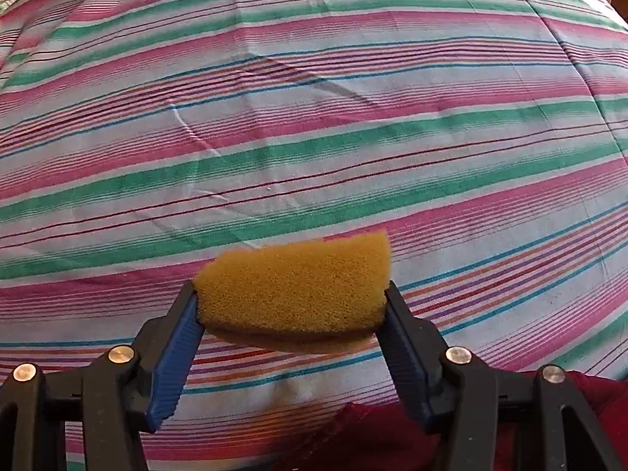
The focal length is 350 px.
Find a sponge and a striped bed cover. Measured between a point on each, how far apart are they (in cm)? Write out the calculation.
Sponge: at (310, 295), depth ≈ 10.2 cm
Striped bed cover: at (247, 71), depth ≈ 24.0 cm
Gap across the image ≈ 12.6 cm
Depth gap = 24.0 − 10.2 = 13.8 cm
Distance = √(gap across the image² + depth gap²) = √(12.6² + 13.8²) = 18.7 cm
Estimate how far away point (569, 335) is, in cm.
15.2
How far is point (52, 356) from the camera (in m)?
0.158
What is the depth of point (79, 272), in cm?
18.1
